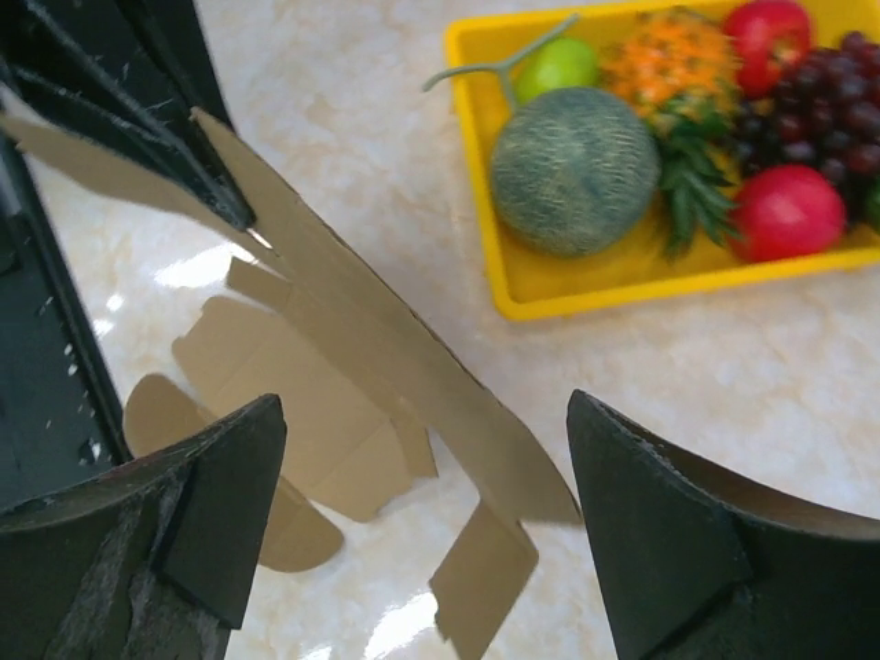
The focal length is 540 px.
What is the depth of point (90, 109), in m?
0.170
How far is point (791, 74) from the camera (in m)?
0.401
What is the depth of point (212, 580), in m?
0.099
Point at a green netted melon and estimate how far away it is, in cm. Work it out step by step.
Position in the image: (574, 168)
Opposite edges: (516, 234), (629, 107)
Size in pixels = √((629 - 516)² + (234 - 107)²) = 170 px
Physical size ≈ 11.0 cm
Depth = focal length · physical size / size in pixels = 540 · 11.0 / 170 = 34.9 cm
